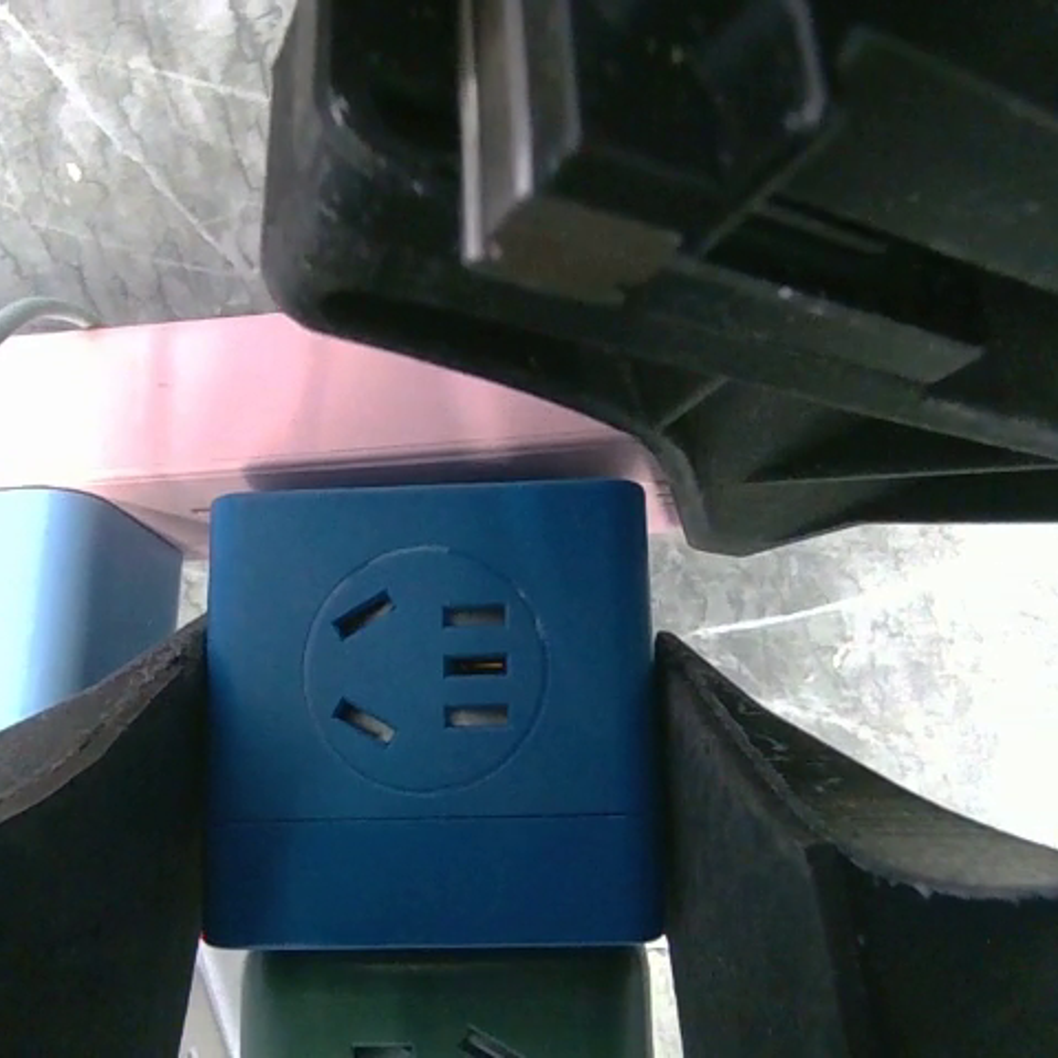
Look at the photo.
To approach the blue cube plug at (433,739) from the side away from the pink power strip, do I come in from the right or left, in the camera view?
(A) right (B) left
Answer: (A) right
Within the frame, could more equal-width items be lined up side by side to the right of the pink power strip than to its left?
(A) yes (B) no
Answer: (A) yes
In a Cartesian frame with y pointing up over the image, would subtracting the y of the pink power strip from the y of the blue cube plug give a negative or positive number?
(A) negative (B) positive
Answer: (A) negative
